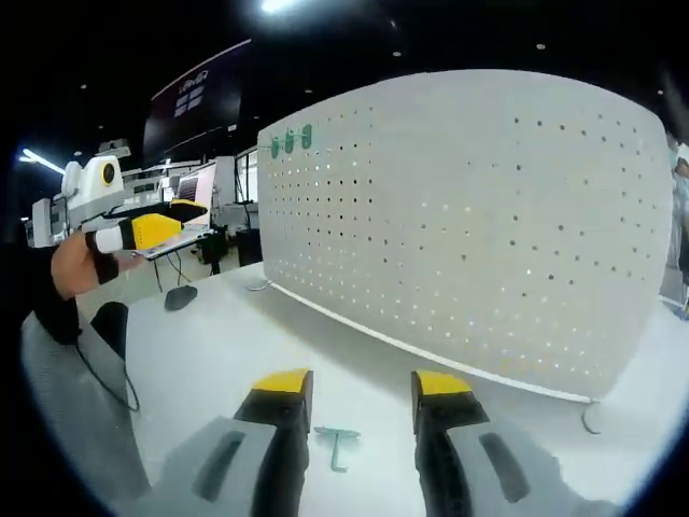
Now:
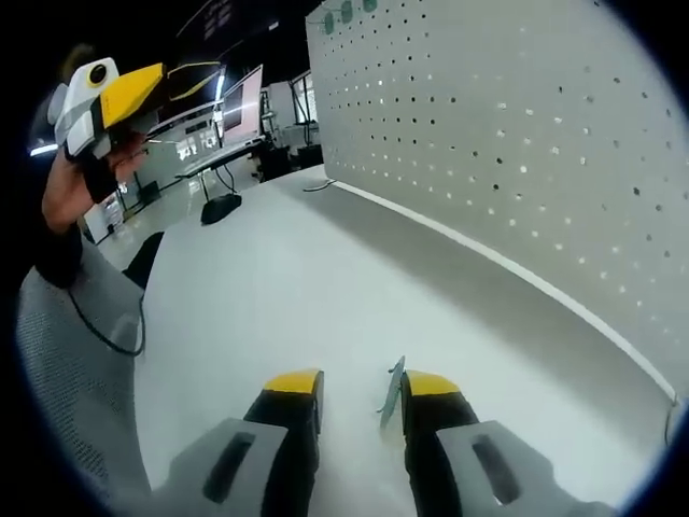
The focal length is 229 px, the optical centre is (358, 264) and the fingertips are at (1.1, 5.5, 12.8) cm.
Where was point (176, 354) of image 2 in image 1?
[170, 412]
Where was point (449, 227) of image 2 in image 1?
[361, 325]
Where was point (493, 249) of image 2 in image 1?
[395, 339]
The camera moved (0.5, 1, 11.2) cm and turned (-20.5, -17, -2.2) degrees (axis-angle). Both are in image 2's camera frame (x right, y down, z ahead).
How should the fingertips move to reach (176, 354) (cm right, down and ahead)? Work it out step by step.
Match in image 1: (170, 412)
Lens distortion: too large to triangulate
Depth ≈ 14.7 cm
Right of the camera ≈ -16.7 cm
Down from the camera ≈ 8.3 cm
From the fingertips = (right, down, depth) - fingertips = (-16.7, 8.3, 14.7) - (1.1, 5.5, 12.8) = (-17.8, 2.8, 1.9) cm
Between the fingers? no
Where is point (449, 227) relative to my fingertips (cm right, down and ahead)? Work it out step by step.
Match in image 1: (361, 325)
Lens distortion: too large to triangulate
Depth ≈ 24.6 cm
Right of the camera ≈ 10.5 cm
Down from the camera ≈ -4.3 cm
From the fingertips = (right, down, depth) - fingertips = (10.5, -4.3, 24.6) - (1.1, 5.5, 12.8) = (9.4, -9.8, 11.8) cm
Between the fingers? no
